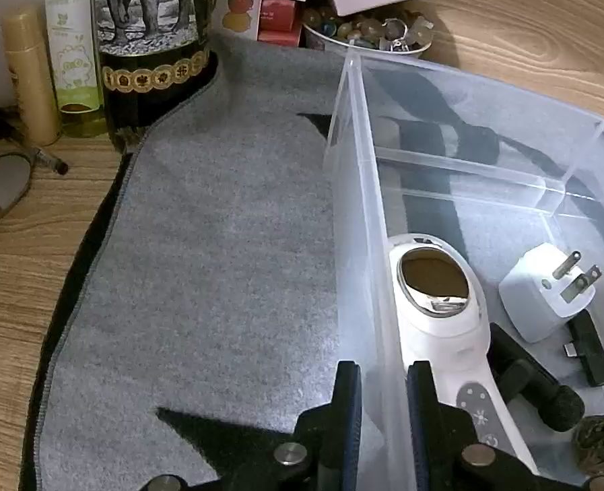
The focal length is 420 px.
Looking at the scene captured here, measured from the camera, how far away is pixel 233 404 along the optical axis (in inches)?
5.92

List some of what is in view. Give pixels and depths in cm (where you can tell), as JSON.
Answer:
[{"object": "elephant-label bottle", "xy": [143, 10], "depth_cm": 17.2}, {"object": "clear plastic bin", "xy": [365, 173]}, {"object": "green spray bottle", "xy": [69, 10]}, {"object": "white plug adapter", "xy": [547, 293], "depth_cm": 15.9}, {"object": "grey mat", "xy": [211, 253], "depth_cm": 19.6}]

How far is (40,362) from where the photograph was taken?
0.515ft

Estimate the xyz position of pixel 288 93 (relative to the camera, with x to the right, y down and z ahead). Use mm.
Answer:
(-12, -104, 273)

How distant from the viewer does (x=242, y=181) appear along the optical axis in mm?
226

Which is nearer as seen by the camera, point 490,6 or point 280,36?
point 280,36

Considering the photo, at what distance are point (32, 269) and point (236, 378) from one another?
13.5 centimetres

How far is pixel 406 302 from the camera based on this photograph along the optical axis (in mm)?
141

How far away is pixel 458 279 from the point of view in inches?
5.91

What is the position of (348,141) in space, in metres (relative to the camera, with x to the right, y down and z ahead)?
(0.017, -0.041, 0.160)

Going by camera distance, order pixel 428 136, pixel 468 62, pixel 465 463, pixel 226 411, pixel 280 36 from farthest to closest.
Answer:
pixel 468 62 > pixel 280 36 > pixel 428 136 > pixel 226 411 > pixel 465 463

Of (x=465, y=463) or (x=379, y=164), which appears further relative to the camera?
(x=379, y=164)

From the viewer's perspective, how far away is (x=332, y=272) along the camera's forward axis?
0.194 m

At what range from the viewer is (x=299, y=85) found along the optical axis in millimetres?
272

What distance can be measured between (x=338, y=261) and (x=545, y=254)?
9.9cm

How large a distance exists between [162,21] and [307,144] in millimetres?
115

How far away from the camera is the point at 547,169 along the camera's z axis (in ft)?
0.728

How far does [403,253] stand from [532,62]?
0.352m
